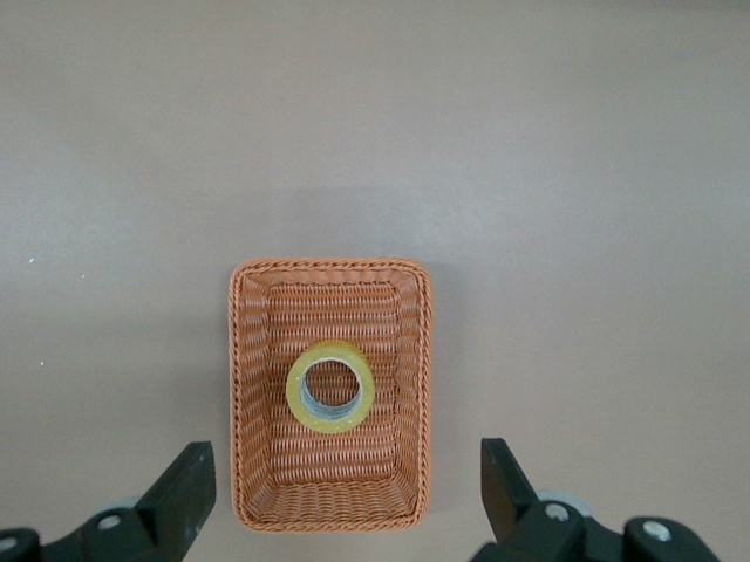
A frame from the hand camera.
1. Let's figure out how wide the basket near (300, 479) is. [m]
around 0.242 m
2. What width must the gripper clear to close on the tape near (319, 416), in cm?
around 10.9 cm
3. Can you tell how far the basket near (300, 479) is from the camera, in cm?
around 61.8 cm
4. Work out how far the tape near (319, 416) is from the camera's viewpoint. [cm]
around 57.0 cm
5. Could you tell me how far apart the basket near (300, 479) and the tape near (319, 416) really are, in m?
around 0.117 m
